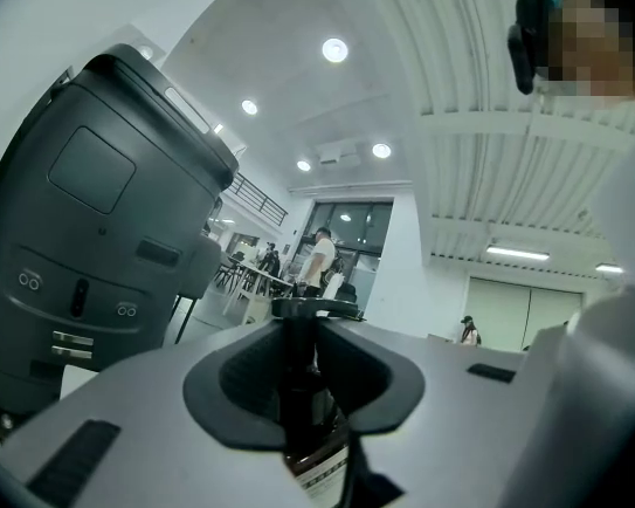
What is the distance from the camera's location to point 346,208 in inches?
242.43

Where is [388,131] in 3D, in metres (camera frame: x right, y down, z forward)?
(1.839, -2.963, 3.640)

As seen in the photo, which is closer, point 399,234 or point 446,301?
point 446,301

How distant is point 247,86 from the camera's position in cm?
316.1

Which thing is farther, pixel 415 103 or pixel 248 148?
pixel 248 148

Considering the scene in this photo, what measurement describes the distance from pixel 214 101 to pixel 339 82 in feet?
12.217

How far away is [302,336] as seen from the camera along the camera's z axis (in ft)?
0.353

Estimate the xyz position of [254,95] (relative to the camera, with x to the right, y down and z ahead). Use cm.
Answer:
(-162.0, -424.3, 343.7)

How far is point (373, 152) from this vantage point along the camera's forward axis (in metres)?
4.377

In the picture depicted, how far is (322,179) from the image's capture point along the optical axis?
6082mm

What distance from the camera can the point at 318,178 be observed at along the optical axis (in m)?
6.074

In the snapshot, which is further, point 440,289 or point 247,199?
point 247,199

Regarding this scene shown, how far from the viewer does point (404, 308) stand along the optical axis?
13.926 ft

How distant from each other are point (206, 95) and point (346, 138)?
4.392 metres

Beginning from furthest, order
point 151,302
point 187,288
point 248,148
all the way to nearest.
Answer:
point 248,148 > point 187,288 > point 151,302

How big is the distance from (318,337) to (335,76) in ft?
15.328

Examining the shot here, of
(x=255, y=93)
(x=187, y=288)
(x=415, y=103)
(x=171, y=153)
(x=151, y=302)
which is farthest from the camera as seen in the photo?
(x=255, y=93)

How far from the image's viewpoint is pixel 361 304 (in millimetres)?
4991

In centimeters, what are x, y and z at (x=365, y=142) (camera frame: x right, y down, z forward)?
(137.2, -300.9, 420.6)

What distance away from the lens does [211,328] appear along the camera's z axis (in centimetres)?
159.5

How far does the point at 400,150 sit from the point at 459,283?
3683mm

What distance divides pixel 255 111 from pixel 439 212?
17.159 ft

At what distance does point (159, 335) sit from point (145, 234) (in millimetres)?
311
